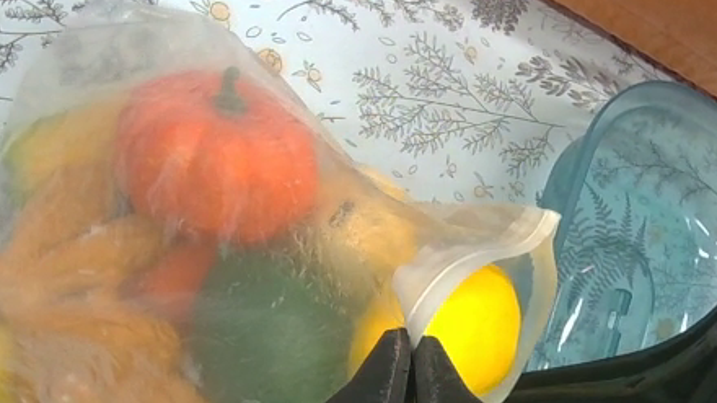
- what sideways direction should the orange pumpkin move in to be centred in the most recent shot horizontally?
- Right
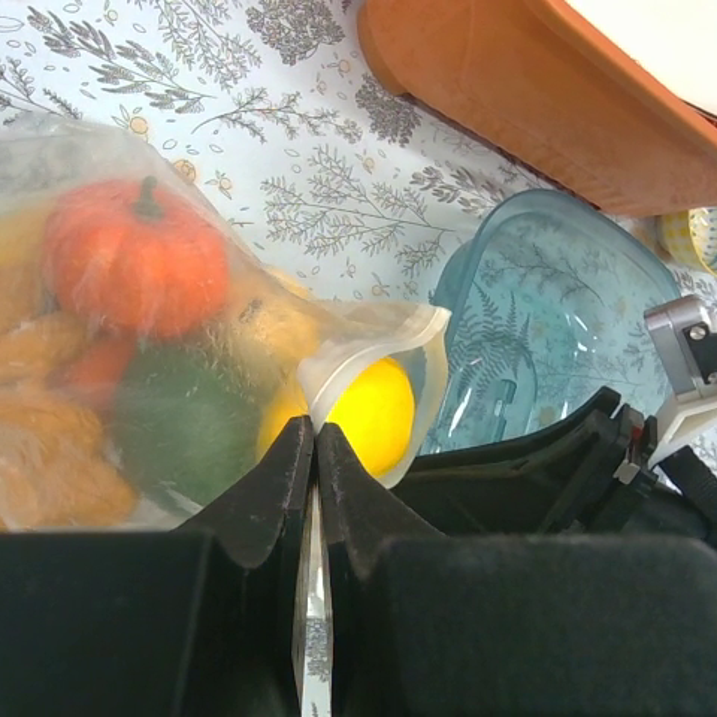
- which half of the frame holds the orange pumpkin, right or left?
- Left
